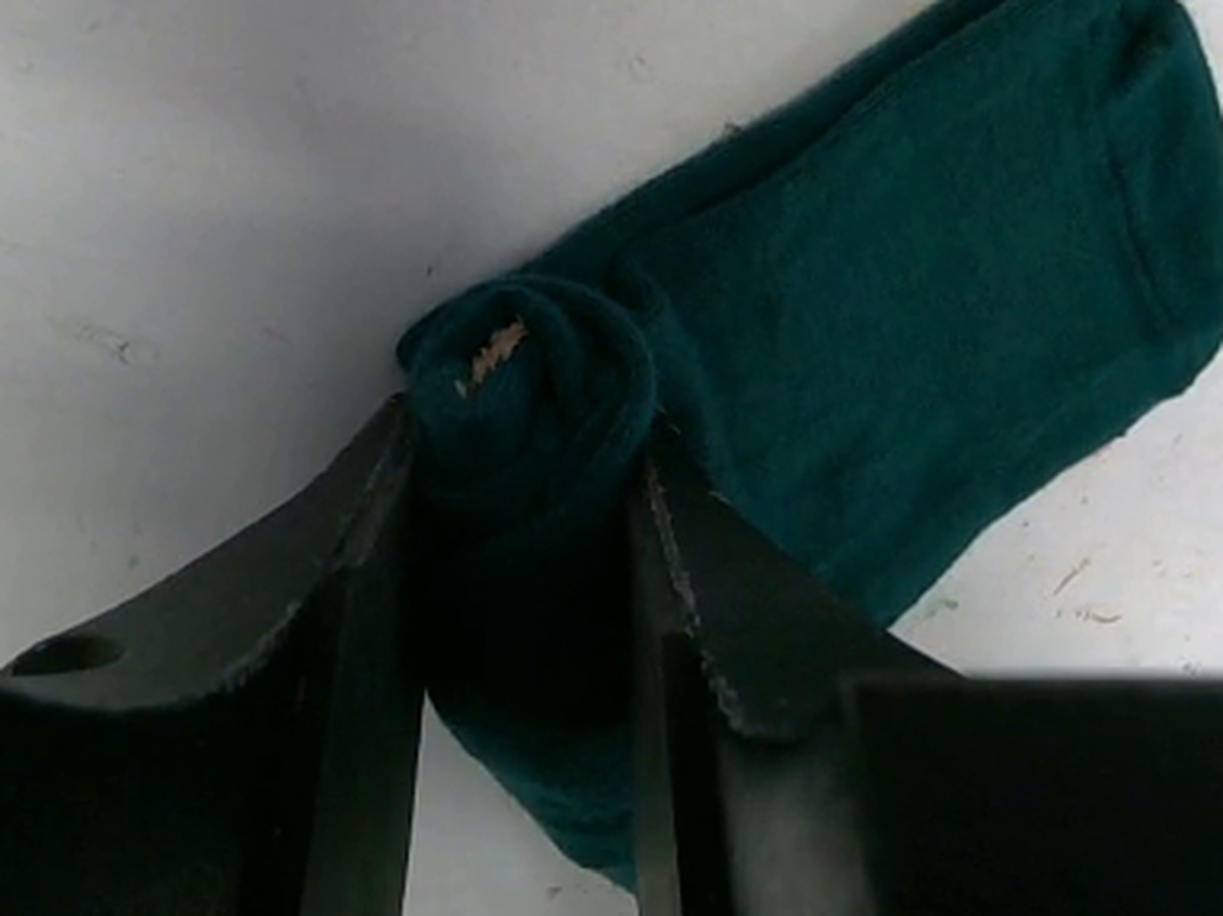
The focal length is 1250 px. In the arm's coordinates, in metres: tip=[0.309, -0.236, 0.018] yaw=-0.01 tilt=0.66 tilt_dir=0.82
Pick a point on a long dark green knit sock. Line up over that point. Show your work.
Long dark green knit sock: at (918, 288)
Where the gripper would land: (533, 427)
Error right in the image ≈ 0.059 m
Error up in the image ≈ 0.006 m
Image right, in the arm's axes = (cos(yaw), sin(yaw)) = (cos(-0.01), sin(-0.01)) = (1.000, -0.010)
Image up, in the arm's axes = (-sin(yaw), cos(yaw)) = (0.010, 1.000)
Move = error right × image right + error up × image up = 0.059 × (1.000, -0.010) + 0.006 × (0.010, 1.000) = (0.059, 0.005) m
Target = tip + move = (0.309, -0.236) + (0.059, 0.005) = (0.368, -0.231) m
Distance to move = √(0.059² + 0.005²) = 0.059 m
Lined up before moving (within 0.02 m)? 0.059 ≥ 0.02, so no
